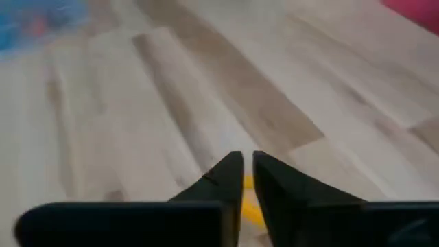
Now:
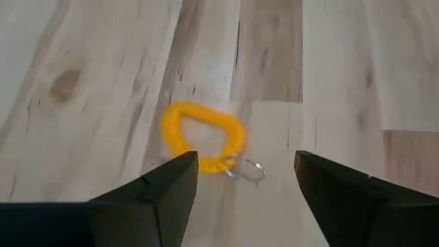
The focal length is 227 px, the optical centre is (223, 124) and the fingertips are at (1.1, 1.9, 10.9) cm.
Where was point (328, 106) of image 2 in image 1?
[348, 129]
